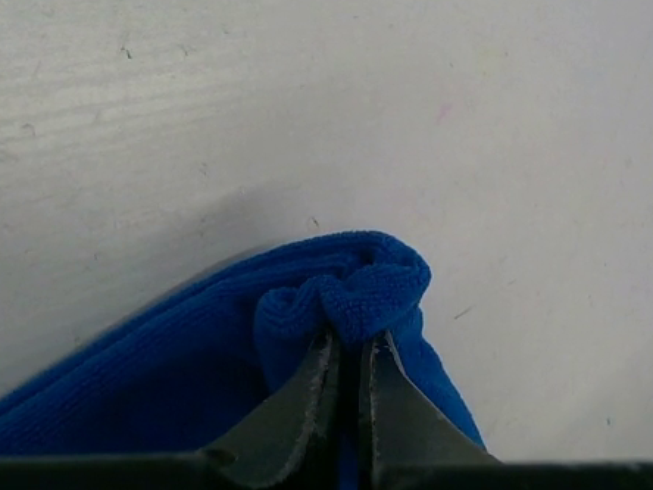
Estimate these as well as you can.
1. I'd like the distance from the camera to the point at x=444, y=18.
22.3 centimeters
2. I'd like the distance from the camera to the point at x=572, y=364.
28.3 centimeters
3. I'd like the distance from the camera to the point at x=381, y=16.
20.6 centimeters
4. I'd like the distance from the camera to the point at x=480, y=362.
24.4 centimeters
